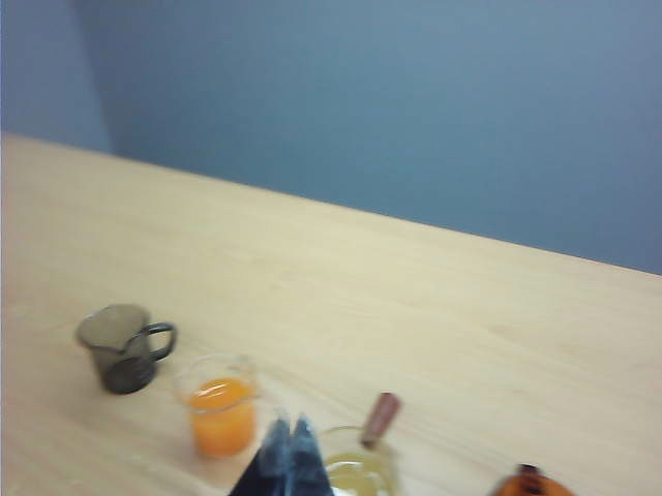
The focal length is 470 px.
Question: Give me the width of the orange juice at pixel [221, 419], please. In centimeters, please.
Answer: That'd be about 5.1 cm.

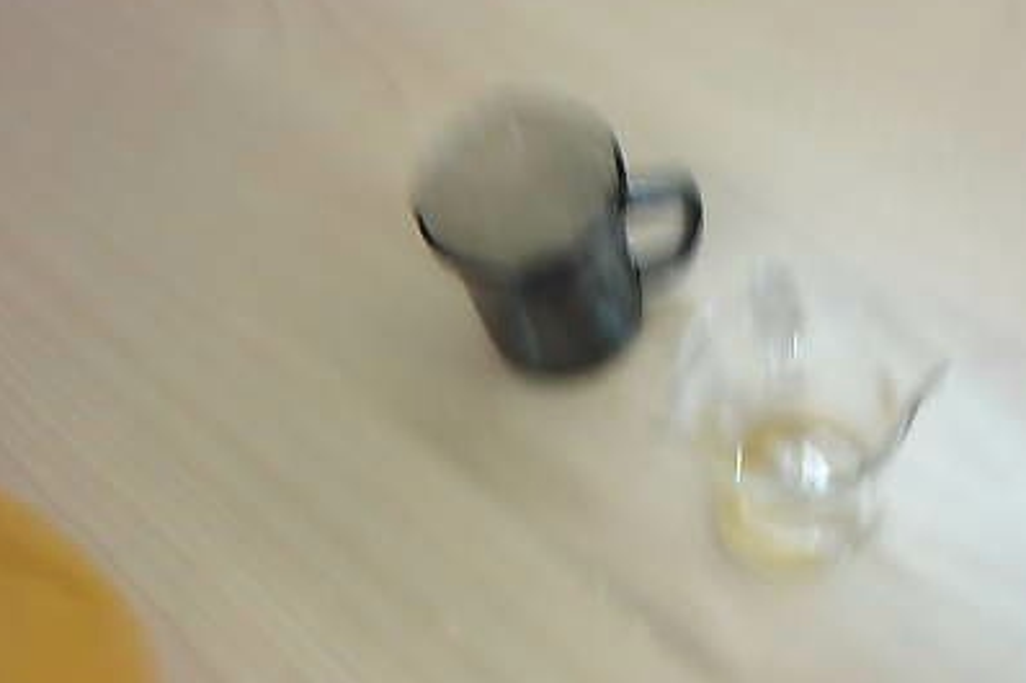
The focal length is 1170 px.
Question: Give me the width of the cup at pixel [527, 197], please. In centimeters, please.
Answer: That'd be about 7.6 cm.

